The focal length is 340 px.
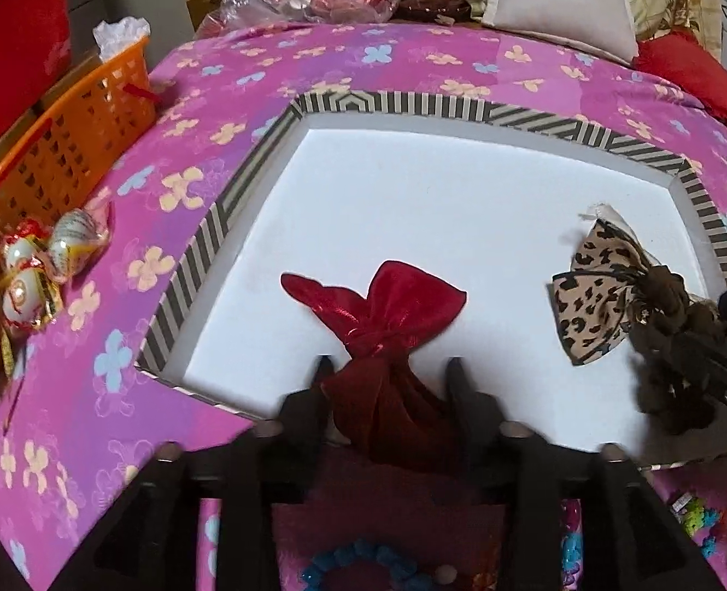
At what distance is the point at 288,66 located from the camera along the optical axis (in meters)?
0.36

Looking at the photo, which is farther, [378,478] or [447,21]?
[447,21]

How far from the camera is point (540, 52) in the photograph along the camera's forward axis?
353 mm

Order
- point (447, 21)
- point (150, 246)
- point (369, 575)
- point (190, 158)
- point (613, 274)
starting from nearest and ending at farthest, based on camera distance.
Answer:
point (369, 575) → point (613, 274) → point (150, 246) → point (190, 158) → point (447, 21)

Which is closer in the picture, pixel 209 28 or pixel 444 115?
pixel 444 115

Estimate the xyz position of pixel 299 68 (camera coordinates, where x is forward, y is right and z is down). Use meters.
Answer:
(0.358, -0.088, -0.291)

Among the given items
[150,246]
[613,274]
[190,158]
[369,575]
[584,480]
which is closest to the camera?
[584,480]

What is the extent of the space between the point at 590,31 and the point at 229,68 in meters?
0.76

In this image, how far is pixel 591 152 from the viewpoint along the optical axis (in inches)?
7.87

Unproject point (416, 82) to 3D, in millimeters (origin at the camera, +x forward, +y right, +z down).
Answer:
(303, 53, -226)

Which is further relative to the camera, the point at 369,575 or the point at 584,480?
the point at 369,575

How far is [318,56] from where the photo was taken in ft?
1.24

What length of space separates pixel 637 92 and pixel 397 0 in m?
0.56

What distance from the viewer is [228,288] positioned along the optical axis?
183mm

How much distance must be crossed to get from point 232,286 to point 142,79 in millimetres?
340

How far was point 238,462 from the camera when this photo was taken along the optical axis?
6.9cm

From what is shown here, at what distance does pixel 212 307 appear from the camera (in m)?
0.18

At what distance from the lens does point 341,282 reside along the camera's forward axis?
0.579 feet

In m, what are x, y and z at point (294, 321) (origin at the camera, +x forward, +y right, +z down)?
(0.168, -0.035, 0.013)

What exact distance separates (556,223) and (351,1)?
2.258 ft

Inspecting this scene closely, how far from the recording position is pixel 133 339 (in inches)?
6.90

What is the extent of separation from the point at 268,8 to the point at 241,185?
0.65m

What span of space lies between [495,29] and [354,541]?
0.87 metres
